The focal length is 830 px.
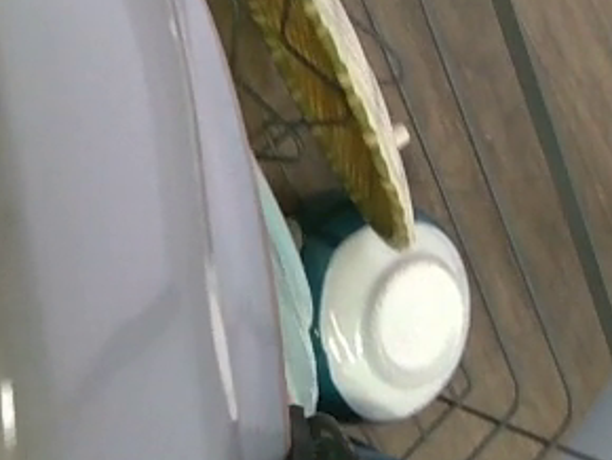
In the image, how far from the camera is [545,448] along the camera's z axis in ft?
1.906

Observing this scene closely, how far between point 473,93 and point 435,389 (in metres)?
0.197

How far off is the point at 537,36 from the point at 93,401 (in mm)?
530

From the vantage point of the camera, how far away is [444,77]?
491 mm

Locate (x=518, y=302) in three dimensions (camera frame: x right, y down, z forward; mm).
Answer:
(135, 46, 554)

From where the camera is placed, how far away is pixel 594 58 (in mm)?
581

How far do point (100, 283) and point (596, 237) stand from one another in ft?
1.916

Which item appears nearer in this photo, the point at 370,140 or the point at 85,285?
the point at 85,285

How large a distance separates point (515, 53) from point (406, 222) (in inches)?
11.36

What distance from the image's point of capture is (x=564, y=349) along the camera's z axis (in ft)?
1.932

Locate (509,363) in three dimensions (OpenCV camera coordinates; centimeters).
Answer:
(12.9, 8.5, 55.3)

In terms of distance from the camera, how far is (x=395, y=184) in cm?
26.2

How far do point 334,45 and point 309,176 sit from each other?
0.201 metres

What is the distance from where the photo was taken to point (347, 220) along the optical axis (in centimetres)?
37.3

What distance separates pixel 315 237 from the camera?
1.225 ft

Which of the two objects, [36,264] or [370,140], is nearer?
[36,264]

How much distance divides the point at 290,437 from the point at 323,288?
0.907 feet

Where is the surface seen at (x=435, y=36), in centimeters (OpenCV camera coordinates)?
(7.5, -11.2, 48.3)

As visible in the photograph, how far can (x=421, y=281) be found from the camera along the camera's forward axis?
37.6 centimetres

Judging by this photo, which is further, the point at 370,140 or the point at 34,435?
the point at 370,140

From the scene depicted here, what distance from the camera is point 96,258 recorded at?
2.25 inches
